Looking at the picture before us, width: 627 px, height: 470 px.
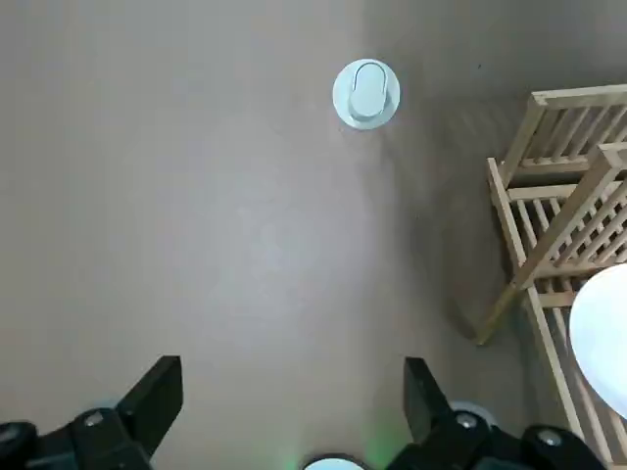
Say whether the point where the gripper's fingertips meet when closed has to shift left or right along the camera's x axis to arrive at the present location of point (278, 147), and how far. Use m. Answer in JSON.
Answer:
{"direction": "left", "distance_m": 0.046}

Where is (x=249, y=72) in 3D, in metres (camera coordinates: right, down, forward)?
(-0.094, -0.241, 0.543)

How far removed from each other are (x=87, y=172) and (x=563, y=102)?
0.658 m

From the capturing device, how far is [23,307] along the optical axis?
0.644 m

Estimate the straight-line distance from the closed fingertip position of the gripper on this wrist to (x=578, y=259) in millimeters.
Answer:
421

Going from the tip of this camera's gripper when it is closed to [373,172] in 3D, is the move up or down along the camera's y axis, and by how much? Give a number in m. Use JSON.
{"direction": "up", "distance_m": 0.152}

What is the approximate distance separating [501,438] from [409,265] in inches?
20.26

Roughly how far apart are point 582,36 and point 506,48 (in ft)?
0.328

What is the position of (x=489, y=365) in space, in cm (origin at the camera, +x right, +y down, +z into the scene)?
(29.1, 21.0, 63.1)

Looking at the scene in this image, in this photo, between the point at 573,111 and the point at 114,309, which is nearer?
the point at 573,111

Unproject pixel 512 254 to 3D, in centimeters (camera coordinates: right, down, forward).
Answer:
(25.9, 1.8, 49.6)

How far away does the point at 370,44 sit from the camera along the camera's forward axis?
52.8cm

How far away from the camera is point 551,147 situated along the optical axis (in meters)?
0.518

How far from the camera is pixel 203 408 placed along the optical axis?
0.677 m

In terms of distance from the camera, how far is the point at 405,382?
13.6cm

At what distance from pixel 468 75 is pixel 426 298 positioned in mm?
337

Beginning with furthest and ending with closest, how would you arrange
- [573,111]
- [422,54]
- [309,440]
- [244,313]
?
[309,440] > [244,313] > [422,54] > [573,111]

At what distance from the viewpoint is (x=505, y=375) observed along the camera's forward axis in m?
0.633

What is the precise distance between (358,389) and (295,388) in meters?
0.109

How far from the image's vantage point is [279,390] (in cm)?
66.3

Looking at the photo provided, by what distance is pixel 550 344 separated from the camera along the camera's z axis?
42.5 centimetres

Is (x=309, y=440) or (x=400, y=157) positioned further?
(x=309, y=440)

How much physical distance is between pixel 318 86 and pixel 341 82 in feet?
0.730

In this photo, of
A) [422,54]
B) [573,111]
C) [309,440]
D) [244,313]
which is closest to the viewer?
[573,111]

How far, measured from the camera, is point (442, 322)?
62.0 cm

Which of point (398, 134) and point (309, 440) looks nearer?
point (398, 134)

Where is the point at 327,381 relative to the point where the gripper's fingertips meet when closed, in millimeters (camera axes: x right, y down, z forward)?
(30, 193, 498)
